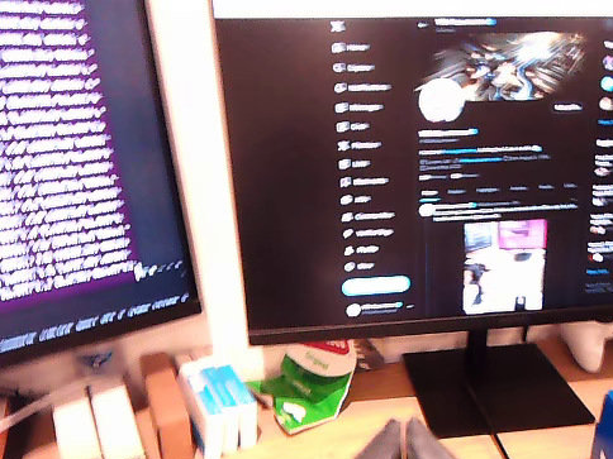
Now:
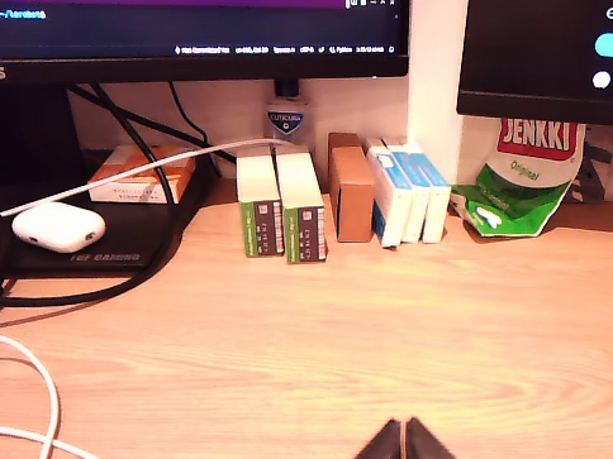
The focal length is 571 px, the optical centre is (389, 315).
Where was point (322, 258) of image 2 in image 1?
out of view
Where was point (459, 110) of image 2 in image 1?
[251, 342]
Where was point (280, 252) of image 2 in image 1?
out of view
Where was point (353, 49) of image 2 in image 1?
[150, 307]
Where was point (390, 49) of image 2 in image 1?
[183, 298]
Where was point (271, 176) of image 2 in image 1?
[91, 431]
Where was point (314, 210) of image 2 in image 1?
out of view
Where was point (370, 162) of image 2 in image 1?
[182, 386]
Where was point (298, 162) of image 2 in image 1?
[114, 402]
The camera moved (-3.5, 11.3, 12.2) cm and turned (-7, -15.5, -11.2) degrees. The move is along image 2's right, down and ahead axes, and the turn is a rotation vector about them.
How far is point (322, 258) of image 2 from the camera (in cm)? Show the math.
In image 1: out of view, so can't triangulate
Estimated depth ≈ 46.4 cm
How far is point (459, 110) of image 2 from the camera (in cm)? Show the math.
In image 1: (251, 342)
Lens distortion: small
Without the rotation = (251, 342) rotated by (7, 15.5, 11.2) degrees = (411, 261)
Parallax in y = 261 − 110 = 151 px
Pixels from centre = 261 − 315 = -54 px
Depth = (focal length × move down − pixels from centre × move ahead) / parallax = (571 × 11.3 − (-54) × 12.2) / 151 = (6452.3 − (-658.8)) / 151 = 7111.1 / 151 = 47.1 cm
